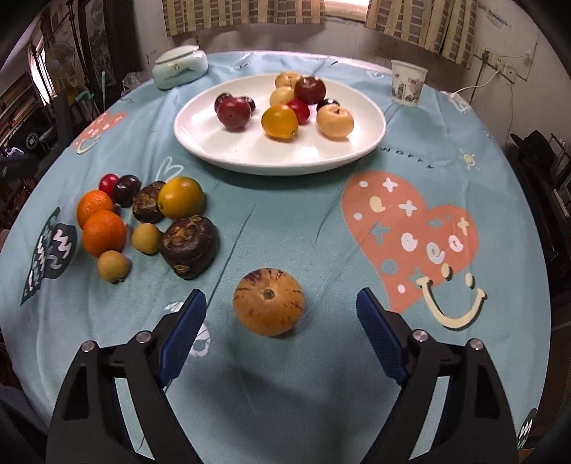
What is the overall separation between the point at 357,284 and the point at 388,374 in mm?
84

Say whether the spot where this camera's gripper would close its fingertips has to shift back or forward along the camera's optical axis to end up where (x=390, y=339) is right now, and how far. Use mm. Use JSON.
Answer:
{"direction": "back", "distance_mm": 58}

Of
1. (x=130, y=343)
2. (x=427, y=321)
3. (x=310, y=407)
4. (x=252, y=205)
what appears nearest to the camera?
(x=130, y=343)

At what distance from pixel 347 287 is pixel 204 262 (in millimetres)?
102

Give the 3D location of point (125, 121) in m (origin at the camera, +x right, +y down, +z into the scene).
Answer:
(-0.297, -0.211, 0.297)

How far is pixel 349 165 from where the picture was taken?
208 mm

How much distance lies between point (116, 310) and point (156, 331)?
10.5 centimetres

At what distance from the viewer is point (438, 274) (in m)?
0.15

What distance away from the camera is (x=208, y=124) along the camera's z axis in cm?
24.7

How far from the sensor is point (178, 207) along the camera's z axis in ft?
0.51

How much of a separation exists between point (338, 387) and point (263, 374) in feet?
0.16

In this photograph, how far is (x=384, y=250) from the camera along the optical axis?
0.523 feet

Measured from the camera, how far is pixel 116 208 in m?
0.19

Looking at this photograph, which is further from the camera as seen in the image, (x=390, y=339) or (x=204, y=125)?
(x=204, y=125)

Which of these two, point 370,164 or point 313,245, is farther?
point 370,164

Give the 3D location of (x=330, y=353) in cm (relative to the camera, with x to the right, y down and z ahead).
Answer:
(3.1, 7.8, 12.4)

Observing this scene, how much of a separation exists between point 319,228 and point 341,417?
0.461 feet

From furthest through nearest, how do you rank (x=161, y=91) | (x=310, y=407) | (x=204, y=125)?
1. (x=161, y=91)
2. (x=204, y=125)
3. (x=310, y=407)

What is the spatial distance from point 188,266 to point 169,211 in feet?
0.16

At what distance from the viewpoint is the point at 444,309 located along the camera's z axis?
131mm

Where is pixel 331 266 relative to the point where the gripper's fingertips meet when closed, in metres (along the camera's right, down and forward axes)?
(0.034, -0.012, 0.025)

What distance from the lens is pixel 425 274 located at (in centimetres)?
14.8

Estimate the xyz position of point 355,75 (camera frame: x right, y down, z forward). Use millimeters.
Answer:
(159, -347, 371)

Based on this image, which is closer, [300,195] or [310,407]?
[310,407]

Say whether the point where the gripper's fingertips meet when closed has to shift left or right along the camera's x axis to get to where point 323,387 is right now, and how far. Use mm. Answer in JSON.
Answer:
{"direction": "right", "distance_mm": 25}

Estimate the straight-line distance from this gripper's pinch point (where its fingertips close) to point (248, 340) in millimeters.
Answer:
41

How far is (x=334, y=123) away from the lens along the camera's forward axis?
0.21 meters
